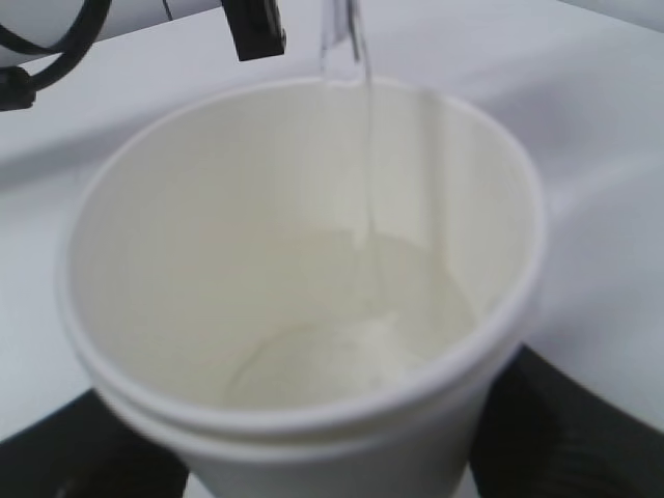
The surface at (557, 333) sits 19.9 cm from the camera.
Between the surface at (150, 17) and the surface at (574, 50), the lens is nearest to the surface at (574, 50).
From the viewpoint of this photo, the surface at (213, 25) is 61.3 cm away.
